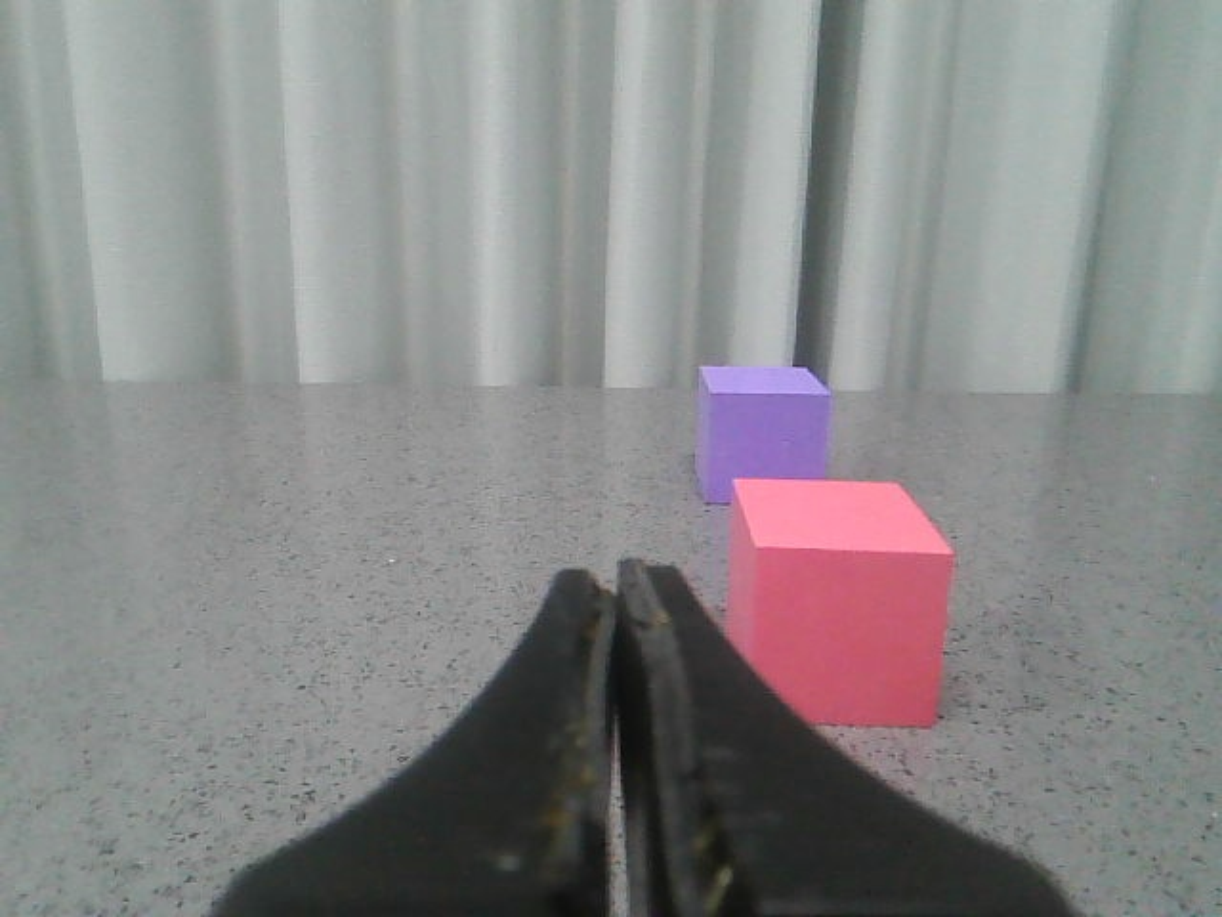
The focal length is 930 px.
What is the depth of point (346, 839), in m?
0.061
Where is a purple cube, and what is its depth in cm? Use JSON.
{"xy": [762, 432], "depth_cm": 47.1}
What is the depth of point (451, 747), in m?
0.076
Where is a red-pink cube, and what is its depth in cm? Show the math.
Pixel: (839, 598)
Edge pixels: (833, 725), (844, 482)
Apparent span = √((844 − 833)² + (725 − 482)²) = 243 px
Actual span ≈ 8.1 cm
Depth = focal length × actual span / apparent span = 930 × 8.1 / 243 = 31.0 cm
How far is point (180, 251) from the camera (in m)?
0.694
